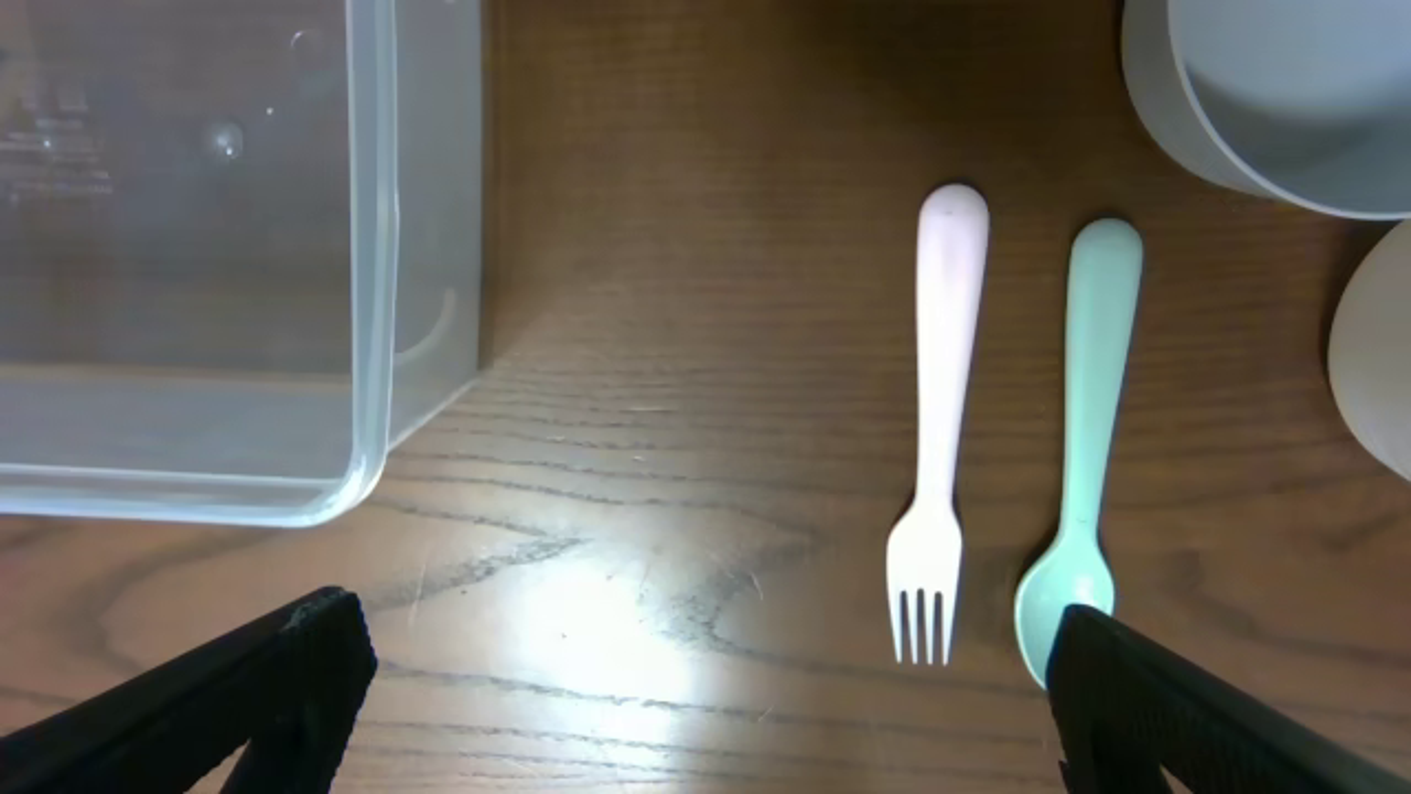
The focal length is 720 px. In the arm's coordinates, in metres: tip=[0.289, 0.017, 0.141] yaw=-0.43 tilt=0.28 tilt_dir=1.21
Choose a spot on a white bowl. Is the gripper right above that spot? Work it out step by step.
White bowl: pixel (1279, 100)
Where the gripper would land: (710, 428)
Offset right in the image ≈ 0.175 m
Offset up in the image ≈ 0.106 m
Image right, in the arm's axes = (cos(yaw), sin(yaw)) = (cos(-0.43), sin(-0.43)) = (0.909, -0.417)
Image up, in the arm's axes = (-sin(yaw), cos(yaw)) = (0.417, 0.909)
Move = offset right × image right + offset up × image up = 0.175 × (0.909, -0.417) + 0.106 × (0.417, 0.909) = (0.203, 0.023) m
Goal = tip + move = (0.289, 0.017) + (0.203, 0.023) = (0.492, 0.040) m
Length of the move = √(0.203² + 0.023²) = 0.204 m
Lined up (within 0.02 m)? 0.204 ≥ 0.02, so no
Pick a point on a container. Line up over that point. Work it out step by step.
Container: pixel (408, 265)
Where the gripper would land: (710, 428)
Offset right in the image ≈ -0.101 m
Offset up in the image ≈ 0.055 m
Image right, in the arm's axes = (cos(yaw), sin(yaw)) = (cos(-0.43), sin(-0.43)) = (0.909, -0.417)
Image up, in the arm's axes = (-sin(yaw), cos(yaw)) = (0.417, 0.909)
Move = offset right × image right + offset up × image up = -0.101 × (0.909, -0.417) + 0.055 × (0.417, 0.909) = (-0.069, 0.092) m
Goal = tip + move = (0.289, 0.017) + (-0.069, 0.092) = (0.220, 0.109) m
Length of the move = √((-0.069)² + 0.092²) = 0.115 m
Lined up already (within 0.02 m)? 0.115 ≥ 0.02, so no
